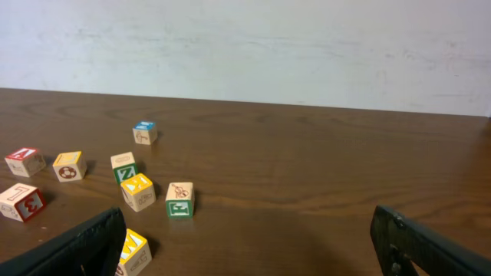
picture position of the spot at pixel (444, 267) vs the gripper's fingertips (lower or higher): lower
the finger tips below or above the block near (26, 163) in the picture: below
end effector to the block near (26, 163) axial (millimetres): 224
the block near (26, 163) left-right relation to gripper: left
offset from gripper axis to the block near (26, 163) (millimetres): left by 305 / down by 106
